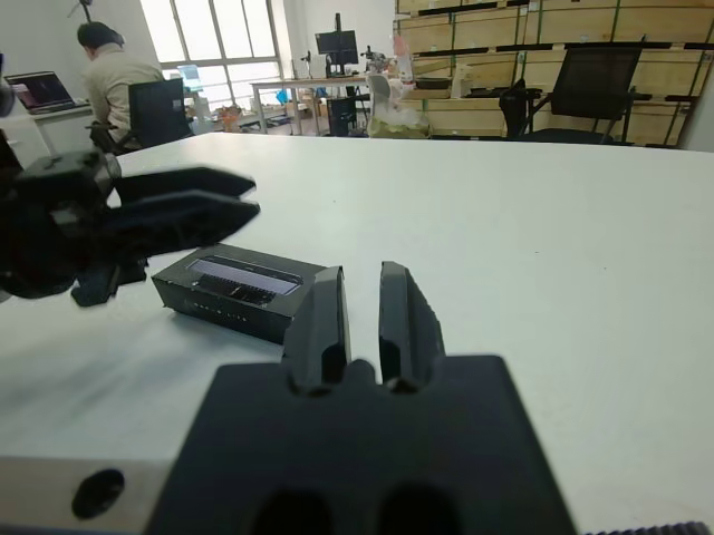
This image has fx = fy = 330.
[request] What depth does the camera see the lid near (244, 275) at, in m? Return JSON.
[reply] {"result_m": 0.233}
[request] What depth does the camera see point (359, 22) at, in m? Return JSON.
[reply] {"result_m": 3.676}
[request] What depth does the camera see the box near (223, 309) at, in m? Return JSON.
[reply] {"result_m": 0.215}
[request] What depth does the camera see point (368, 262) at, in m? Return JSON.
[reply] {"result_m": 0.288}
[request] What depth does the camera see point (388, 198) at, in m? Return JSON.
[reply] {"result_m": 0.416}
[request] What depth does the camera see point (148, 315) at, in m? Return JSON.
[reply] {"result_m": 0.240}
